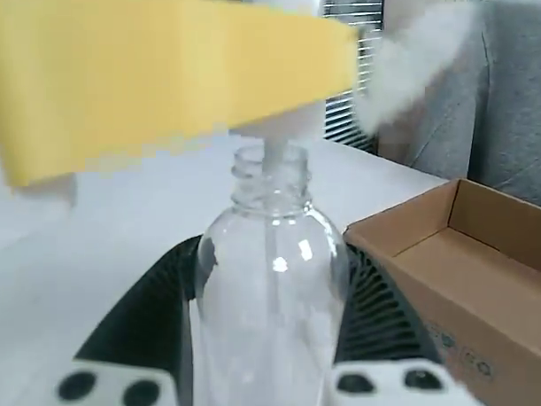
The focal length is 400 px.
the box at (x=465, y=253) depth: 38.9 centimetres
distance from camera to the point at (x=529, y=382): 23.0 centimetres
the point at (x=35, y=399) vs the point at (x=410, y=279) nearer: The point at (x=35, y=399)
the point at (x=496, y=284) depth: 35.0 centimetres
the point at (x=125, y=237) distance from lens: 36.9 centimetres
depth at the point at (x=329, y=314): 12.0 centimetres
